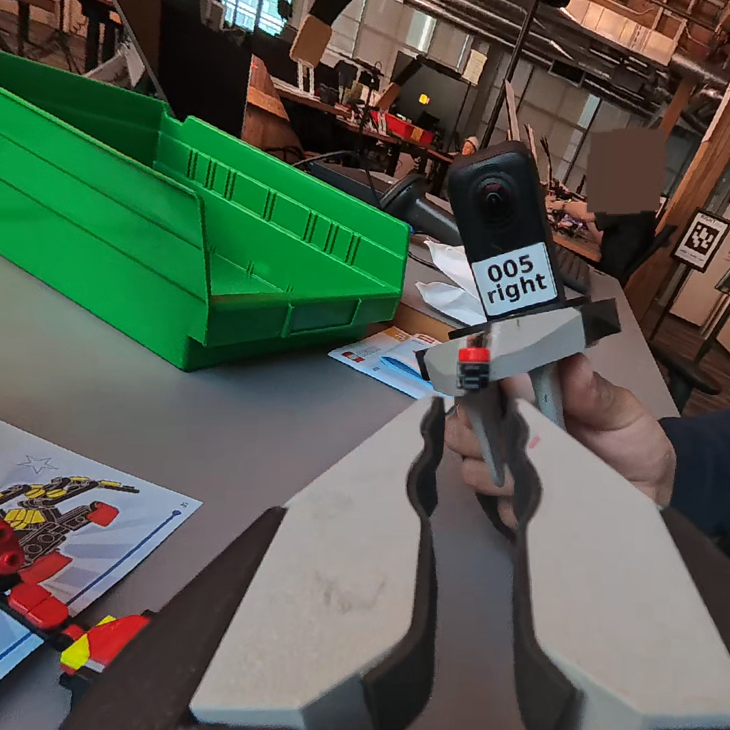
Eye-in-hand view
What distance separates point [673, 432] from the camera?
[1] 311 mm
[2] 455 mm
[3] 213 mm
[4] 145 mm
1
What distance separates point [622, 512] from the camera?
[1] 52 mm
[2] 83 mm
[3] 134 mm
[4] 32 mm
2
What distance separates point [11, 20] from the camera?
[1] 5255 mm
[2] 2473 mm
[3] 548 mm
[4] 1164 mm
1
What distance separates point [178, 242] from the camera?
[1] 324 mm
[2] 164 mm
1
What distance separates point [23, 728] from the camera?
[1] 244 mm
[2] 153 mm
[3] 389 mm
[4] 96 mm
2
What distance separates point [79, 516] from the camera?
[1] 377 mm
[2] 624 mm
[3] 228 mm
3
